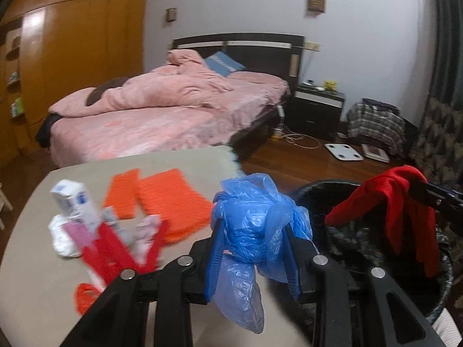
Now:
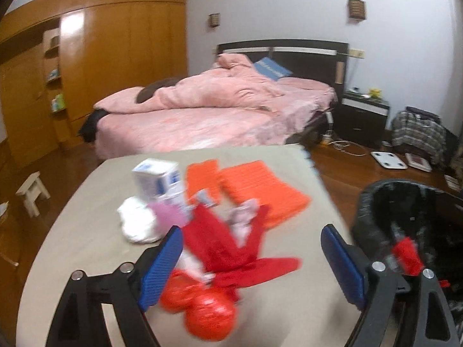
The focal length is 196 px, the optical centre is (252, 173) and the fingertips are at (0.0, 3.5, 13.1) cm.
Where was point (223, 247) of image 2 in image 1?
[119, 265]
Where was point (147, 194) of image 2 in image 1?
[65, 213]
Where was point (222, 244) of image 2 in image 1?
[118, 262]
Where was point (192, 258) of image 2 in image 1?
[95, 275]
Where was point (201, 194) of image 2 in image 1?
[106, 212]
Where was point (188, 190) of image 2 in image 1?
[108, 203]
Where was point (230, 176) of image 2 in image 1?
[145, 187]
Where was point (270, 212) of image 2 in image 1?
[172, 227]
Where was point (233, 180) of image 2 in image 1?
[147, 192]
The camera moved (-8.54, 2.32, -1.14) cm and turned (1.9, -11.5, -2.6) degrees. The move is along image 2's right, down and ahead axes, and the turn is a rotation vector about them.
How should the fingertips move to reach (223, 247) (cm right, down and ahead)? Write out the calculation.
Match in image 1: (119, 265)
Lens distortion: too large to triangulate
Depth ≈ 19.9 cm
Right of the camera ≈ -3.1 cm
Down from the camera ≈ 8.0 cm
Offset = (right, down, depth) - fingertips = (-3.1, 8.0, 19.9) - (0.0, 3.5, 13.1) = (-3.1, 4.5, 6.8) cm
Would closing now pinch that exact spot? no
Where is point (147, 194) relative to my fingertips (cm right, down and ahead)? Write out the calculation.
Match in image 1: (65, 213)
Lens distortion: too large to triangulate
Depth ≈ 23.8 cm
Right of the camera ≈ -14.2 cm
Down from the camera ≈ 2.9 cm
Offset = (right, down, depth) - fingertips = (-14.2, 2.9, 23.8) - (0.0, 3.5, 13.1) = (-14.2, -0.6, 10.7) cm
Would closing now pinch that exact spot? no
